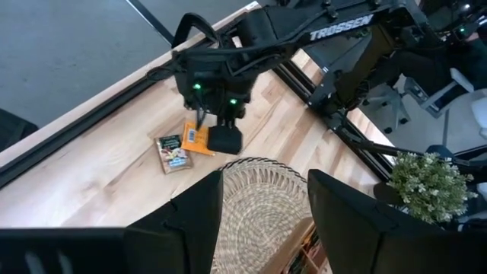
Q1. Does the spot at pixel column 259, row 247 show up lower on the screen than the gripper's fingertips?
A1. yes

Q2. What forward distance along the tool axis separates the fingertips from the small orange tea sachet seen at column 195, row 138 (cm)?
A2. 40

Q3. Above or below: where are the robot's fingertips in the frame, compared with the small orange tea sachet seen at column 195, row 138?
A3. below

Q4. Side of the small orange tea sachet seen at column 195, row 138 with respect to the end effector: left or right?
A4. left

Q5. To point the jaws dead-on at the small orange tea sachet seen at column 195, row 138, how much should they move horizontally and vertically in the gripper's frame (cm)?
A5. left 12; down 12

